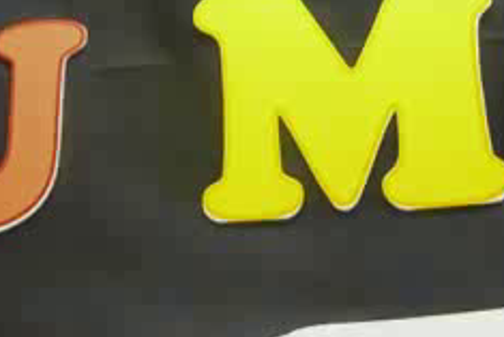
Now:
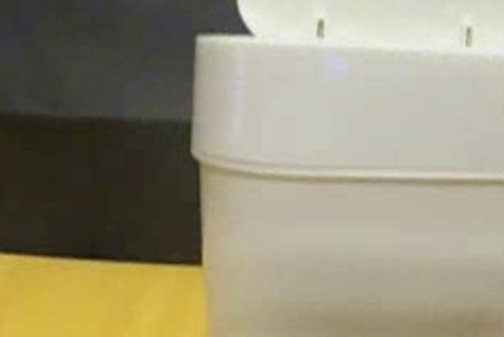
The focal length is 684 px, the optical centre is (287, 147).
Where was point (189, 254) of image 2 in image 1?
out of view
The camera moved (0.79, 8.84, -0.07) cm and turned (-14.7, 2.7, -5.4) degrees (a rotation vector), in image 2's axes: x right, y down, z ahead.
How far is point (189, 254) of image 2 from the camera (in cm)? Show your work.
Same point in image 1: out of view, so can't triangulate
Estimated depth ≈ 77.0 cm
